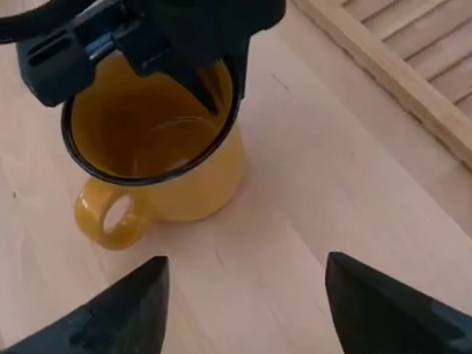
How far forward must the end effector still travel before its fingertips come level with the translucent amber-yellow mug at (156, 150)? No need to be exact.
=> It's 207mm.
can u tell if the translucent amber-yellow mug at (156, 150) is left or right of gripper
=> For the translucent amber-yellow mug at (156, 150), it's left.
